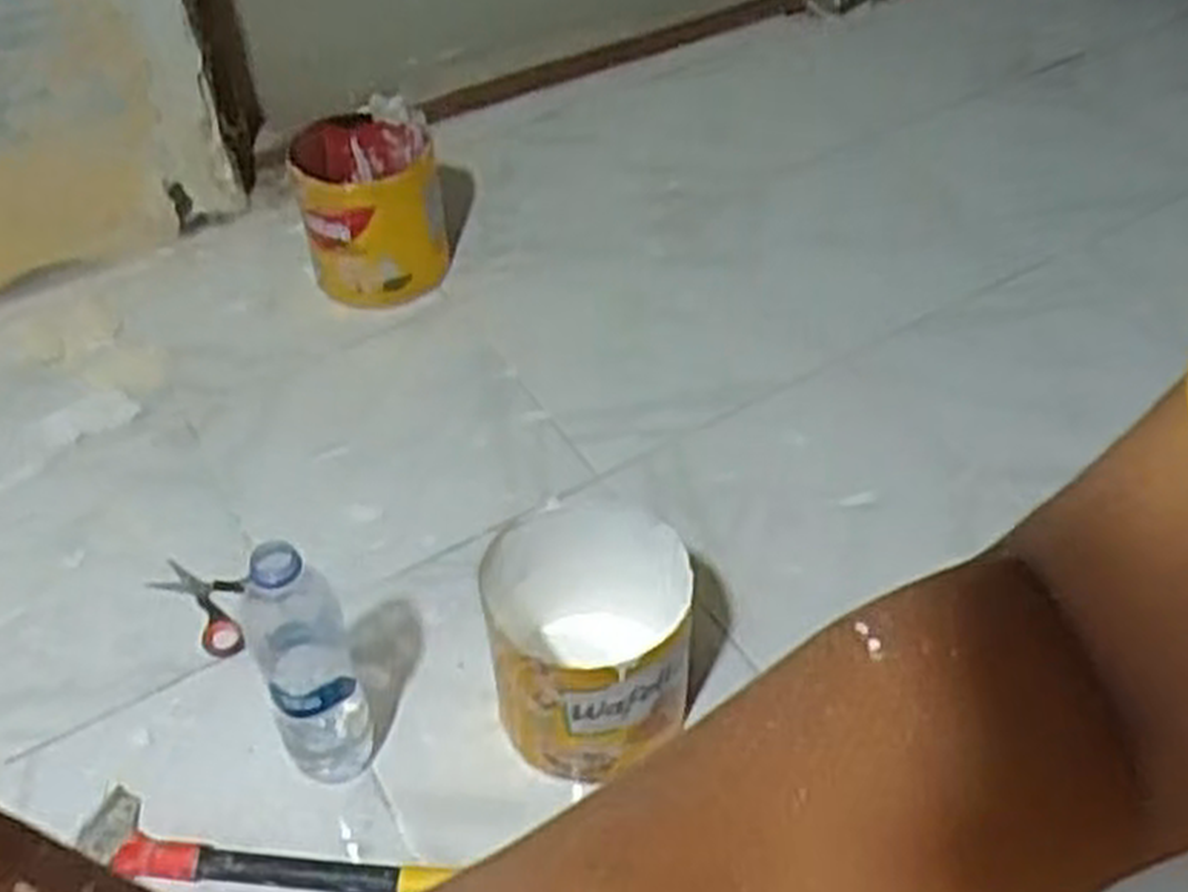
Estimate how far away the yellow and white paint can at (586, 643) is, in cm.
92.0
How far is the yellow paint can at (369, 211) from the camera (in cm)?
131.1
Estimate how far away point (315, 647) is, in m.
0.835
